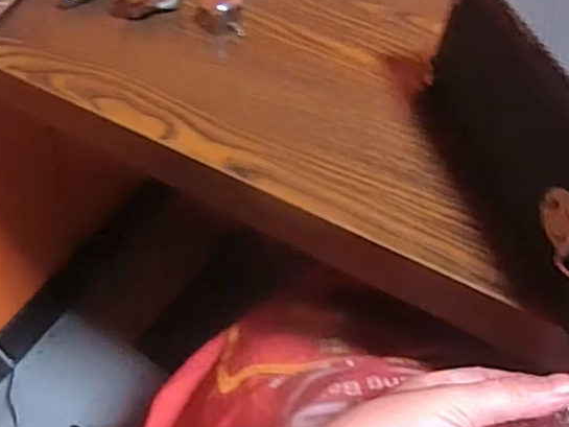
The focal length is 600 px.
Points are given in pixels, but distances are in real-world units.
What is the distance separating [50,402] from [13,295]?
189mm

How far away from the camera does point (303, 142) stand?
0.414 metres

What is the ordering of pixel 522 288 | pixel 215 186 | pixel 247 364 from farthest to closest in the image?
pixel 247 364 > pixel 215 186 > pixel 522 288

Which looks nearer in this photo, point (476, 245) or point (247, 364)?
point (476, 245)

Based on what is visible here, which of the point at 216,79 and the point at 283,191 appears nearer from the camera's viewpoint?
the point at 283,191

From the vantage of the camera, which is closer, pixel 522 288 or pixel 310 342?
pixel 522 288

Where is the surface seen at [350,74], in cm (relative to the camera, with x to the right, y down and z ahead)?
(4.7, -10.7, 46.5)

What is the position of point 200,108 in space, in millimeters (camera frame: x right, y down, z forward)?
(-62, -77, 427)

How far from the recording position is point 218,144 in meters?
0.404

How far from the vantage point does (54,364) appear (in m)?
1.008

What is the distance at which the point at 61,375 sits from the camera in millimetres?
999

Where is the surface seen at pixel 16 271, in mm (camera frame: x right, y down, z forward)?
(-433, 94, 921)

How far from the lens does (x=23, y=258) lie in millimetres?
926

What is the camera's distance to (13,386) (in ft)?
3.179

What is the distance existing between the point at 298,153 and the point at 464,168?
0.102 m

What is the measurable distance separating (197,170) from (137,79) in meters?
0.094

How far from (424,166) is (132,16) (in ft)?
0.856

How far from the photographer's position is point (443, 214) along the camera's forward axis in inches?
15.07

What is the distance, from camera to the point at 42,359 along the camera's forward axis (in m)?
1.012

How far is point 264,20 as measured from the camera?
501 millimetres

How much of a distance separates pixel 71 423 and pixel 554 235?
2.830ft

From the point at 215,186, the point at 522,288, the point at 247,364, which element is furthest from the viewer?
the point at 247,364
